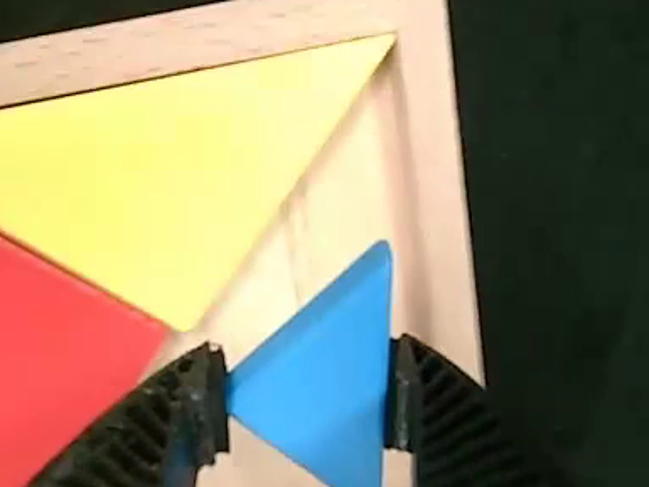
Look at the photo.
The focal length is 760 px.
<question>Tell me which of the spot at pixel 154,236 and the spot at pixel 614,235 sits nearer to the lens. Tell me briefly.</question>
<answer>The spot at pixel 154,236 is the nearer one.</answer>
<question>Note to self: check how much farther the spot at pixel 520,167 is from the camera than the spot at pixel 457,374. Tell me briefly.</question>
<answer>Approximately 44 mm.</answer>
<question>distance from camera to the spot at pixel 186,430? Tell me briefly.</question>
<answer>It's about 110 mm away.</answer>
<question>What is the Euclidean distance between the spot at pixel 520,51 and the spot at pixel 85,319? Tell me briefly.</question>
<answer>About 103 mm apart.</answer>
